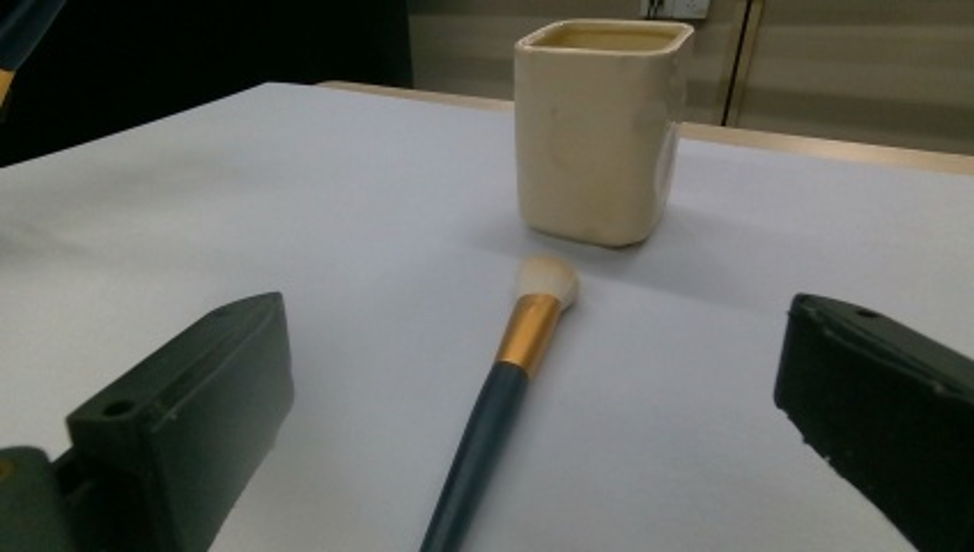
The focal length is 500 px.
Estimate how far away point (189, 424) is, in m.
0.062
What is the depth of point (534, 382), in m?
0.214
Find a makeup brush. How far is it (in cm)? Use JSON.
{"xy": [545, 274], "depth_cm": 24.3}
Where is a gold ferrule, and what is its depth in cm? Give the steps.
Pixel: (536, 313)
Endpoints: (507, 322), (548, 340)
Size in pixels = √((548 − 507)² + (340 − 322)²) = 45 px
Physical size ≈ 2.0 cm
Depth = focal length × physical size / size in pixels = 500 × 2.0 / 45 = 22.2 cm
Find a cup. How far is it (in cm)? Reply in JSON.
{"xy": [600, 67], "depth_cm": 23.2}
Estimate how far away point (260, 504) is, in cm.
17.5
